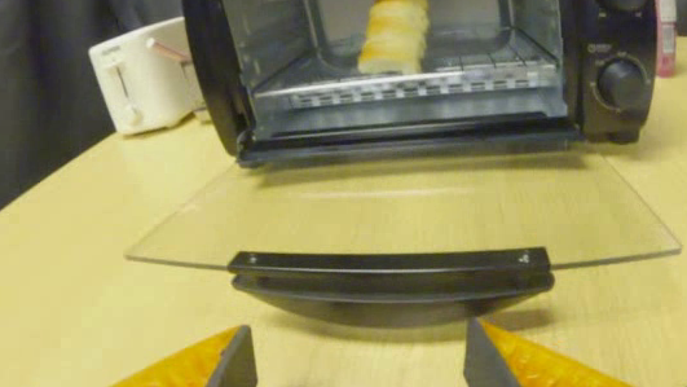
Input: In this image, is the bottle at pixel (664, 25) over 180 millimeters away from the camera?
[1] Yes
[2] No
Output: [1] Yes
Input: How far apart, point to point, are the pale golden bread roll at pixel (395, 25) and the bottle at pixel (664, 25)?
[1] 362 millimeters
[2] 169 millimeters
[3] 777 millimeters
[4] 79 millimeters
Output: [1] 362 millimeters
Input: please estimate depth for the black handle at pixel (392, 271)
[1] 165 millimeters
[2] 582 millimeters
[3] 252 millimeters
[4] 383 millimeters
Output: [1] 165 millimeters
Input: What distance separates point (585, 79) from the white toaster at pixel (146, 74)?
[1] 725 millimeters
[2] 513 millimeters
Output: [2] 513 millimeters
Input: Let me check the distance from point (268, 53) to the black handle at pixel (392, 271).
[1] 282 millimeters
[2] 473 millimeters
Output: [1] 282 millimeters
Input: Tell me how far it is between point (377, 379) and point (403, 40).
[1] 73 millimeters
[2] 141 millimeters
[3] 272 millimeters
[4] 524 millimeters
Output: [3] 272 millimeters
